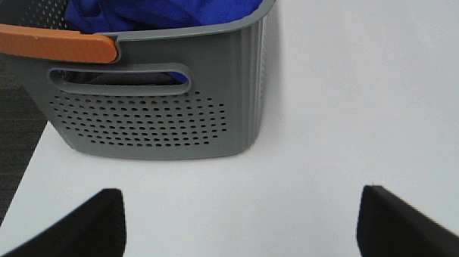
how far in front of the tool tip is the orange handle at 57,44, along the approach 185 mm
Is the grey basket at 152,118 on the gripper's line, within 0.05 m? nope
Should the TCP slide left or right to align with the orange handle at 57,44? left
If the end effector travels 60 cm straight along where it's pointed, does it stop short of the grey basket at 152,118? nope
